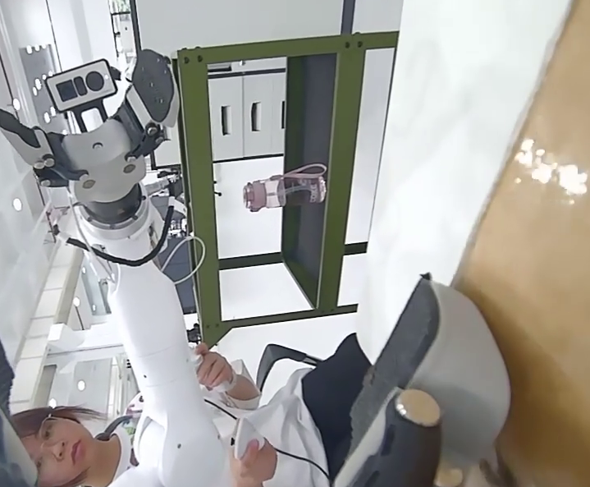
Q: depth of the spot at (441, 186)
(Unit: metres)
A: 0.372 m.
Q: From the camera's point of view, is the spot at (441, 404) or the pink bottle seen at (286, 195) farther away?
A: The pink bottle seen at (286, 195).
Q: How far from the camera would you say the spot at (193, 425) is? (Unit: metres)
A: 0.468 m.
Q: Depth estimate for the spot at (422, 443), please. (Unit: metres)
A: 0.071 m.
